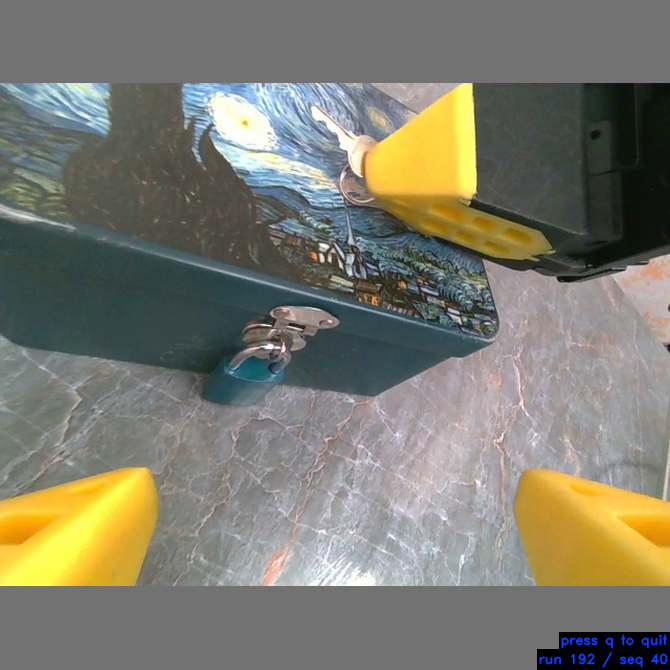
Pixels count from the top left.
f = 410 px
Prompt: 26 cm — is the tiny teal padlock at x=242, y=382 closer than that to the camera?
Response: Yes.

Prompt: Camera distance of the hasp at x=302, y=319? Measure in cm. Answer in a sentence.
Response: The distance between the lens and the hasp at x=302, y=319 is 12.6 cm.

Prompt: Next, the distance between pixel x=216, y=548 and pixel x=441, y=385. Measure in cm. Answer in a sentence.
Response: The direct distance between pixel x=216, y=548 and pixel x=441, y=385 works out to 15.5 cm.

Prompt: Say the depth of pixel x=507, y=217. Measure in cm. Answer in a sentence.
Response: The z-distance from the camera to pixel x=507, y=217 is 11.9 cm.

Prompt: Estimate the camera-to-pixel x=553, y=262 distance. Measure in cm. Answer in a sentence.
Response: The depth of pixel x=553, y=262 is 14.0 cm.

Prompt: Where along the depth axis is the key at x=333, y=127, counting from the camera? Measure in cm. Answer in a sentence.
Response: Seen from the camera, the key at x=333, y=127 lies at a depth of 16.1 cm.

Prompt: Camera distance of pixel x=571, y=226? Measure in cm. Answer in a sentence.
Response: Seen from the camera, pixel x=571, y=226 lies at a depth of 11.5 cm.

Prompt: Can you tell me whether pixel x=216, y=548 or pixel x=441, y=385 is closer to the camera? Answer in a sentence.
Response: In the depth comparison of pixel x=216, y=548 and pixel x=441, y=385, the closer one is pixel x=216, y=548.

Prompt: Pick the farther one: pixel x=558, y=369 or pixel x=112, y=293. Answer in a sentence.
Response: Of pixel x=558, y=369 and pixel x=112, y=293, the one sitting further away is pixel x=558, y=369.

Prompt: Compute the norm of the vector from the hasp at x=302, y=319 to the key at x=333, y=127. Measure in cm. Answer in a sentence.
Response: Taking depth into account, the hasp at x=302, y=319 and the key at x=333, y=127 are 8.5 cm apart.

